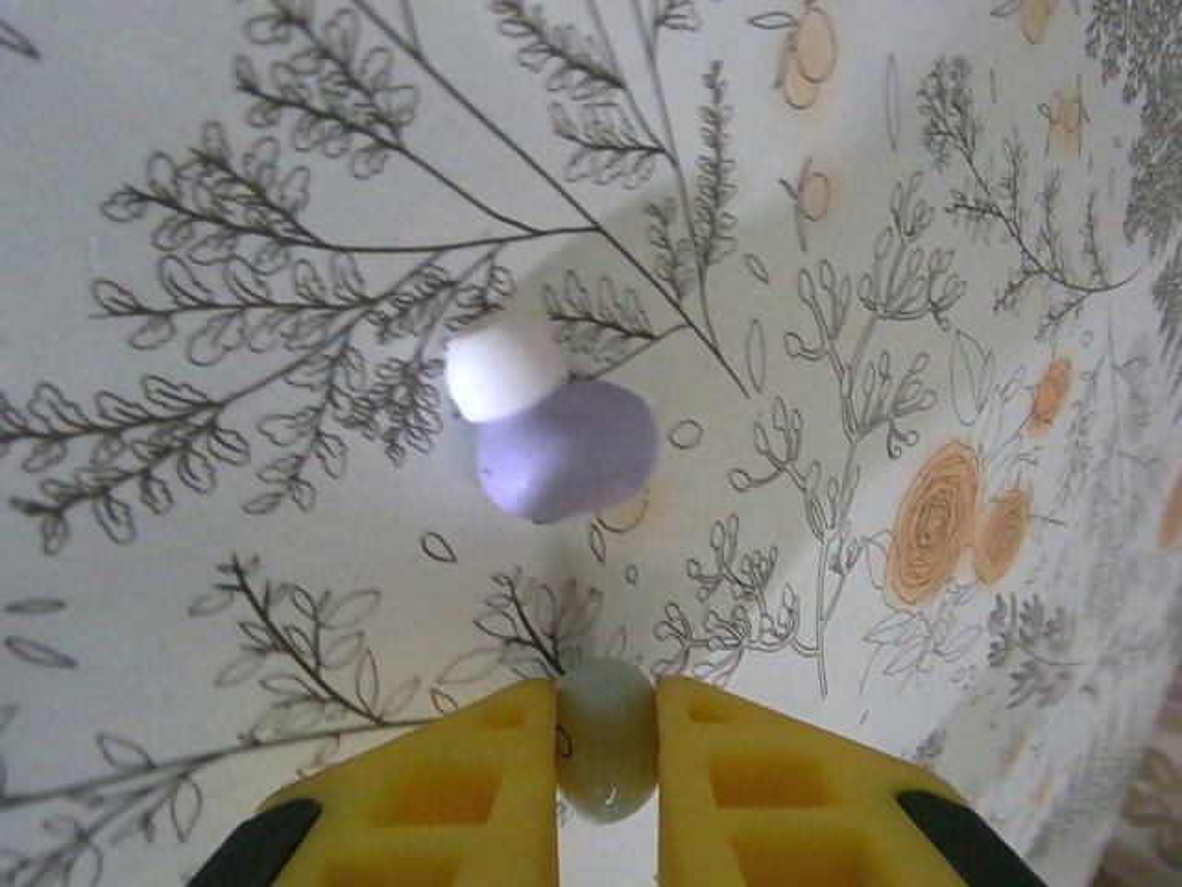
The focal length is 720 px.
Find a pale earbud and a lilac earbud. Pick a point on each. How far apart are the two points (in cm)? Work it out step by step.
Pale earbud: pixel (606, 725), depth ≈ 8.6 cm
Lilac earbud: pixel (566, 448), depth ≈ 7.6 cm
Gap across the image ≈ 3.4 cm
Depth gap = 8.6 - 7.6 = 1.0 cm
Total distance = sqrt(gap across the image^2 + depth gap^2) = sqrt(3.4^2 + 1.0^2) = 3.5 cm
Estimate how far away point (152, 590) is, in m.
0.066
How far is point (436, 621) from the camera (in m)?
0.086
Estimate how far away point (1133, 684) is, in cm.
33.6
